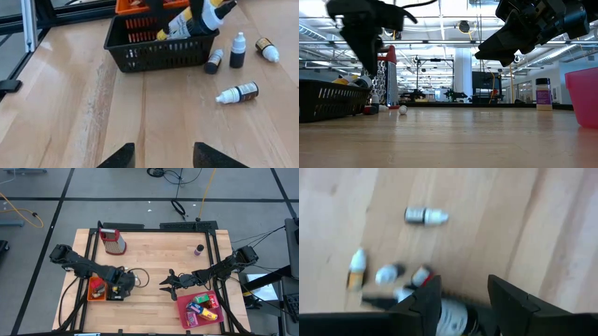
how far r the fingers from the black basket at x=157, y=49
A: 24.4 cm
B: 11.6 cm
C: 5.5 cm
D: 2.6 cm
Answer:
A
